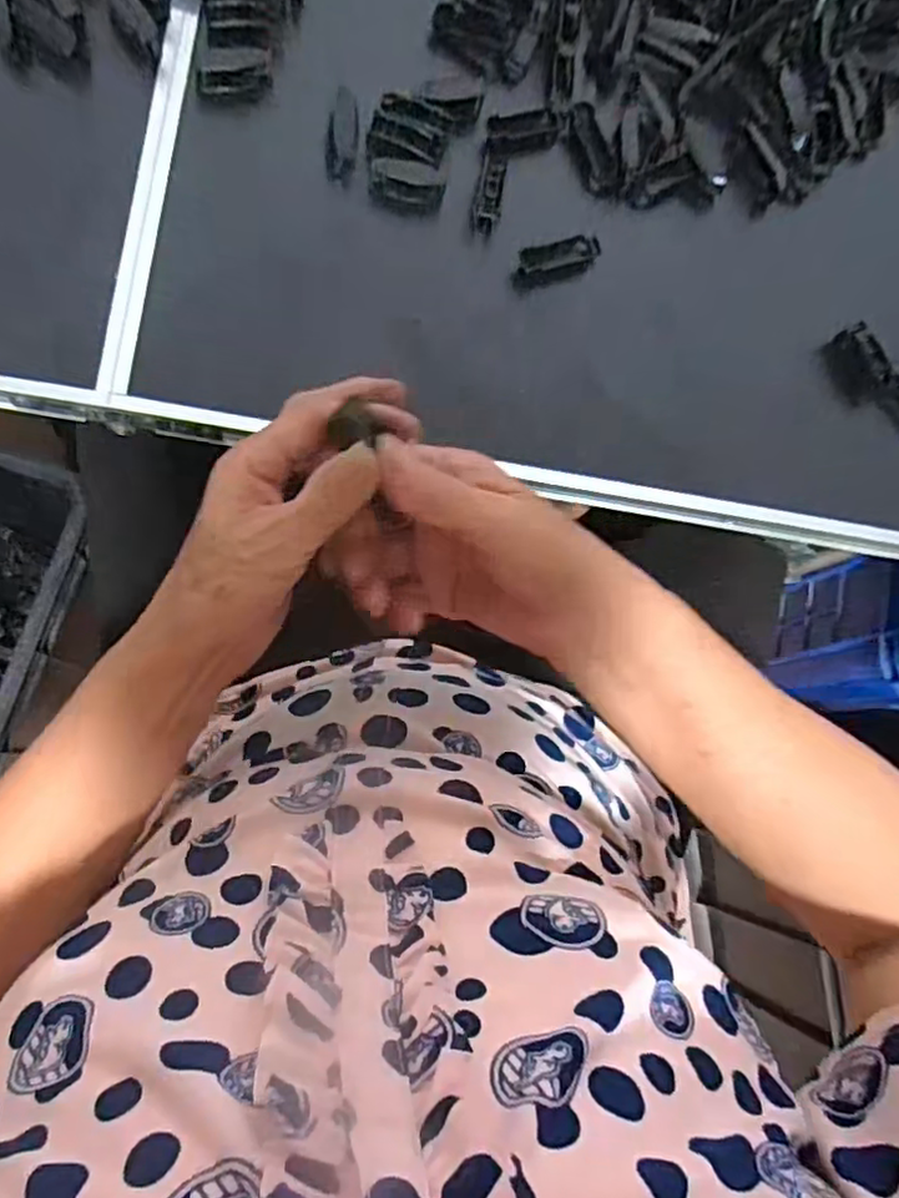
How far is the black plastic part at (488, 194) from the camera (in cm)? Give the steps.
Edges: (497, 152), (480, 236)
Actual size ≈ 5.6 cm
Size in the image = sqrt((497 - 480)^2 + (236 - 152)^2) = 86 px
Focal length ≈ 750 px
Distance from the camera = focal length * actual size / size in the image = 750 * 5.6 / 86 = 48.8 cm
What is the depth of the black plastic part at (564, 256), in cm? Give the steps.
Edges: (518, 254), (600, 253)
Actual size ≈ 5.3 cm
Size in the image = sqrt((600 - 518)^2 + (254 - 253)^2) = 82 px
Distance from the camera = focal length * actual size / size in the image = 750 * 5.3 / 82 = 48.5 cm
